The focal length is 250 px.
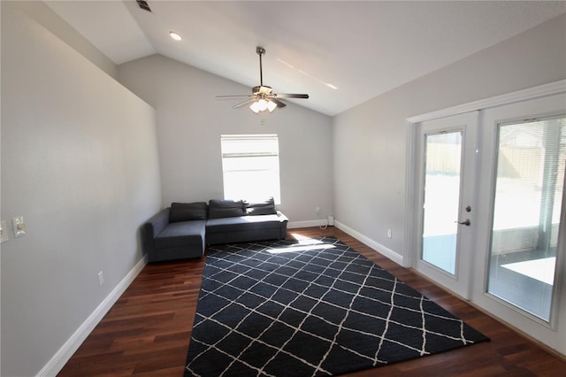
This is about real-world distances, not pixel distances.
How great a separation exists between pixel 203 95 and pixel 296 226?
3.44m

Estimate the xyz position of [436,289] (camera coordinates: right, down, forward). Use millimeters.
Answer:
(1804, 1191, 2965)

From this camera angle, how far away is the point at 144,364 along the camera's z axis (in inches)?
77.2

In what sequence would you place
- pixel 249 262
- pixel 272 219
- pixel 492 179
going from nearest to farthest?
pixel 492 179, pixel 249 262, pixel 272 219

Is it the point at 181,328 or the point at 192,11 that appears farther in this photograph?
the point at 192,11

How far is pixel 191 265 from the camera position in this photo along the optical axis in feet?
12.6

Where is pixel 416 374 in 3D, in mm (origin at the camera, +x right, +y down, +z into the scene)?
(958, 1340, 1814)

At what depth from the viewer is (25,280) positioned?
66.1 inches

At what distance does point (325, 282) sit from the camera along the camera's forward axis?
10.5 ft

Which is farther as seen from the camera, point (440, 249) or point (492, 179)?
point (440, 249)

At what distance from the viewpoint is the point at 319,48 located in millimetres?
2924

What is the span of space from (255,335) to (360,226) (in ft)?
10.2

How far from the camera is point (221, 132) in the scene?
208 inches

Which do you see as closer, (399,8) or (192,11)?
(399,8)

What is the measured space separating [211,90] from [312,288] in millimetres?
4245

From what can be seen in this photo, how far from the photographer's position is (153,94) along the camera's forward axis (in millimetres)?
4898

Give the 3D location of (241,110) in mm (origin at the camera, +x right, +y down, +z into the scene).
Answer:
(-864, -1645, 5301)

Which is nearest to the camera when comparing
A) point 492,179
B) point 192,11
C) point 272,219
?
point 492,179

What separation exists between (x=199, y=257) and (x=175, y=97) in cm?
316

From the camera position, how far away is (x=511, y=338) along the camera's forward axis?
2.13m

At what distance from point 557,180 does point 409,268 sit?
6.57ft

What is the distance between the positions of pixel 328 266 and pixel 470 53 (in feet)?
9.68

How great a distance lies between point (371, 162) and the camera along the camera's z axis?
4.24 metres
